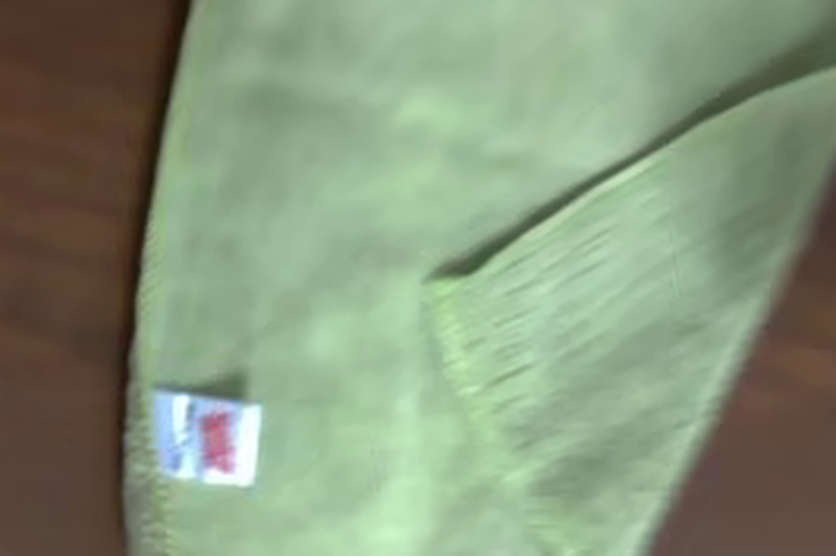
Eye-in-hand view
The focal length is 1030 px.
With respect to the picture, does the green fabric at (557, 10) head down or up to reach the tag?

down

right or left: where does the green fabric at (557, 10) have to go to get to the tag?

left

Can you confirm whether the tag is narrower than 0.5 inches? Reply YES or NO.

NO

